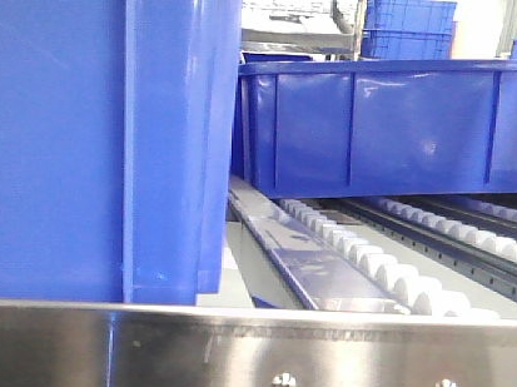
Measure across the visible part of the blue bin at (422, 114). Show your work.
Actual size ≈ 17.5 cm
Edge pixels: (421, 61), (424, 193)
Size in pixels = √((424 - 421)² + (193 - 61)²) = 132 px
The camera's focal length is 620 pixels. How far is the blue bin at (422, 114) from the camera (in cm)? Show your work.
Depth = focal length · actual size / size in pixels = 620 · 17.5 / 132 = 82.2 cm
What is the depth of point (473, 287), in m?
0.561
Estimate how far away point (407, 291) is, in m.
0.356
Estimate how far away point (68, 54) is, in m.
0.214
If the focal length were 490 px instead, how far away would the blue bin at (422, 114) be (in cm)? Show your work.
Depth = focal length · actual size / size in pixels = 490 · 17.5 / 132 = 65.0 cm
